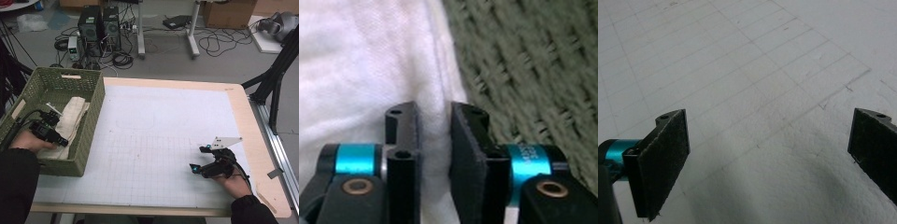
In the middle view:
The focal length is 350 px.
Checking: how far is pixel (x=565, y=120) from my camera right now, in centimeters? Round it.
I'd say 14 cm.
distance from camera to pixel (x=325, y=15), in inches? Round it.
Approximately 4 in.
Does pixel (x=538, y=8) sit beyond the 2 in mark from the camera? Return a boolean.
true
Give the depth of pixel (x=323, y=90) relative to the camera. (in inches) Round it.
It's roughly 3 in from the lens.
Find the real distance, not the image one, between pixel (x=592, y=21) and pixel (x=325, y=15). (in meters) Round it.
Best guess: 0.10 m.
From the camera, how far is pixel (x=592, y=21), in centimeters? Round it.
Its depth is about 14 cm.
